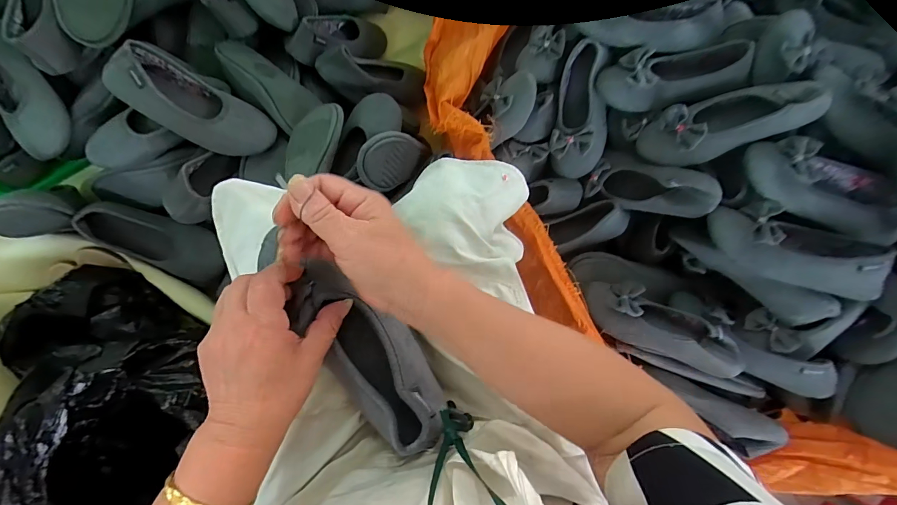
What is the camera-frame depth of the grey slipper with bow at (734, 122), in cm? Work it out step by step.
Edge pixels: (635, 147), (831, 99)
Real span across the line of sight ≈ 31.6 cm
Span in the image = √((831 − 635)² + (147 − 99)²) = 202 px
Focal length ≈ 380 px
Depth = focal length × real span ÷ span in the image = 380 × 31.6 ÷ 202 = 59.4 cm
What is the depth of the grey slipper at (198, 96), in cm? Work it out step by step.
Edge pixels: (109, 59), (270, 146)
Real span across the line of sight ≈ 29.7 cm
Span in the image = √((270 − 109)² + (146 − 59)²) = 183 px
Depth = focal length × real span ÷ span in the image = 380 × 29.7 ÷ 183 = 61.7 cm
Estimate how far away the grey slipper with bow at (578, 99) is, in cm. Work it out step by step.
Edge pixels: (595, 41), (571, 178)
Real span across the line of sight ≈ 25.4 cm
Span in the image = √((595 − 571)² + (178 − 41)²) = 139 px
Depth = focal length × real span ÷ span in the image = 380 × 25.4 ÷ 139 = 69.4 cm
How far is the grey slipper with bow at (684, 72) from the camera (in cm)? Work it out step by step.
Edge pixels: (595, 83), (749, 70)
Real span across the line of sight ≈ 25.8 cm
Span in the image = √((749 − 595)² + (83 − 70)²) = 155 px
Depth = focal length × real span ÷ span in the image = 380 × 25.8 ÷ 155 = 63.3 cm
